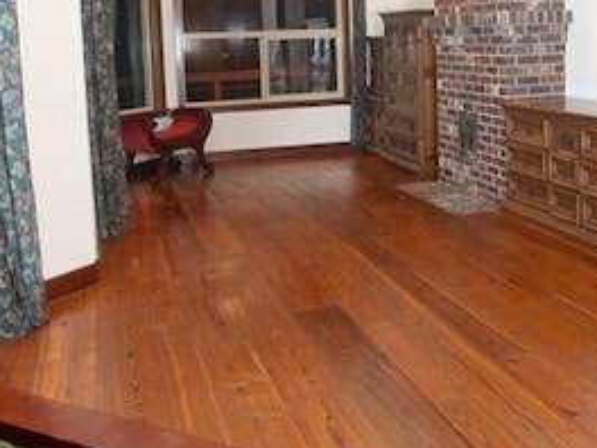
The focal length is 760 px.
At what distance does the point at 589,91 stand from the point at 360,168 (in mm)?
2476

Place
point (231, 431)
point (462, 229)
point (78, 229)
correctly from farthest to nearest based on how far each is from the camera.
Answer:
point (462, 229) → point (78, 229) → point (231, 431)

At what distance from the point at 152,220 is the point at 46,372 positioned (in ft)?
7.74

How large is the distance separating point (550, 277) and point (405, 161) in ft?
10.4

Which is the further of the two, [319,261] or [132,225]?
[132,225]

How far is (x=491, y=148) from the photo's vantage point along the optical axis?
538 cm

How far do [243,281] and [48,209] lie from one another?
1.02 meters

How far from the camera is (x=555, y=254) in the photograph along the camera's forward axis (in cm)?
421

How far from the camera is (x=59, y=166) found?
3.91 meters

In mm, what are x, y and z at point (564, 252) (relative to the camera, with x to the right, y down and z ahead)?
(1498, 156, 4240)

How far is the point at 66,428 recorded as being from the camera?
3.62 feet

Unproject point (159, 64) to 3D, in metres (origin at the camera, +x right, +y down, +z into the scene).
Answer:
(-1.34, -1.57, 7.49)

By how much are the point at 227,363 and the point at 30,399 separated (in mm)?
1992

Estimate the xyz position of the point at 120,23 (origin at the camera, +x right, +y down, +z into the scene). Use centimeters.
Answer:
(-168, -192, 729)

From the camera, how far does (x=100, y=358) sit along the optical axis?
329 cm

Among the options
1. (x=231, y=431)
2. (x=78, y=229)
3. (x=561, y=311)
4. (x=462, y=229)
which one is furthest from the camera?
(x=462, y=229)

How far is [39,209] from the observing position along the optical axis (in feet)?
12.6

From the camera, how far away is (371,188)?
242 inches

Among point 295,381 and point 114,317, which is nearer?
point 295,381

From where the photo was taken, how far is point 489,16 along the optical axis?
515 centimetres

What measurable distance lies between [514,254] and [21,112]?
264 centimetres

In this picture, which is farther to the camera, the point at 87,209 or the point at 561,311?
the point at 87,209

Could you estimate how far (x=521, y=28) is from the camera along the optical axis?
5034mm
